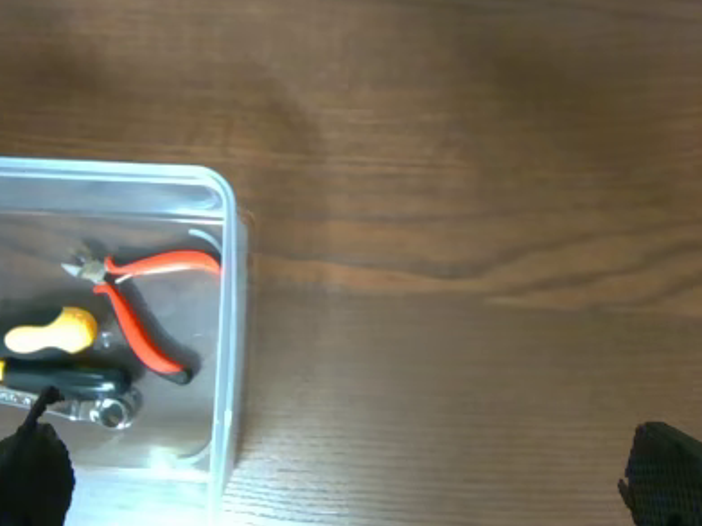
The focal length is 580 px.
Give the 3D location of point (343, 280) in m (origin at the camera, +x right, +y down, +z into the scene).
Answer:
(-0.005, 0.011, 0.366)

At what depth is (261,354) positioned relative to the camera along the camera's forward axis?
0.36 meters

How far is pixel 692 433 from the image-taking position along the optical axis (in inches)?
13.98

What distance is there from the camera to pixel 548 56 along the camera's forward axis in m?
0.38

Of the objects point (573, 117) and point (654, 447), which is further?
point (573, 117)

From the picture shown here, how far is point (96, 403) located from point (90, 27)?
245mm

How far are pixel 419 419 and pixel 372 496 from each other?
55 mm

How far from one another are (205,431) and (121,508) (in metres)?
0.07

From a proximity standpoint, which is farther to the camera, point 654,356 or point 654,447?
point 654,356

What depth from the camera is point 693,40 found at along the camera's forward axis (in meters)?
0.38

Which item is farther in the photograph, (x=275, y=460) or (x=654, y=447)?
(x=275, y=460)

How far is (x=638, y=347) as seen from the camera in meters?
0.36

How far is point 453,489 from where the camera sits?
0.35 m

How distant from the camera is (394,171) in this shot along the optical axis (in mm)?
372

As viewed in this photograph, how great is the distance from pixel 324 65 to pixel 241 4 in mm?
70

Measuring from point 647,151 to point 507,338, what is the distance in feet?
0.49

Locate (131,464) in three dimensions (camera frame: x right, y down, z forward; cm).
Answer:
(-13.6, 12.5, 35.9)

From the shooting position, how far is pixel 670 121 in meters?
0.37

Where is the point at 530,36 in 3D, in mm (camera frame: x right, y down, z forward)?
(117, -147, 377)

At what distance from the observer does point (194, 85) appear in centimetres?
37.8

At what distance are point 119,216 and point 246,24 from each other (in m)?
0.15
